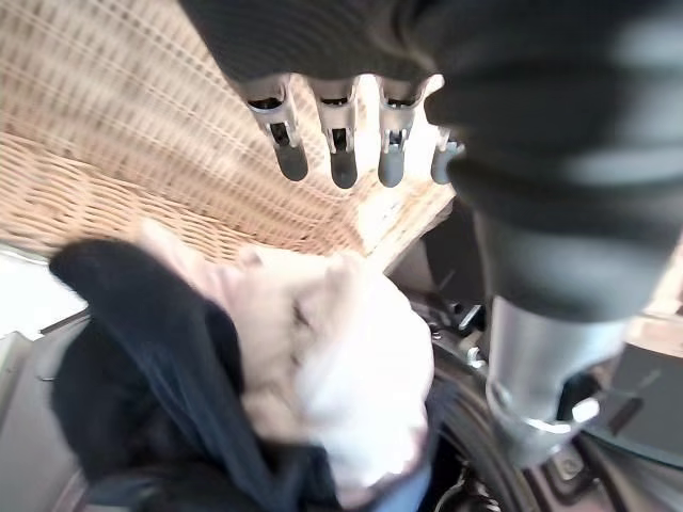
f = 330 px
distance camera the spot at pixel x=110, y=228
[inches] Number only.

7.3

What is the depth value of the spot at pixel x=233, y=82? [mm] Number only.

89

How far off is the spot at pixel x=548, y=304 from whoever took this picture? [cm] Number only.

6.4

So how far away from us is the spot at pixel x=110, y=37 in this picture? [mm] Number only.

169

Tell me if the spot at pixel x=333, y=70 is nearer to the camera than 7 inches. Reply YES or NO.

YES

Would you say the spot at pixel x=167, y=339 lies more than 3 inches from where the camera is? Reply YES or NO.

YES

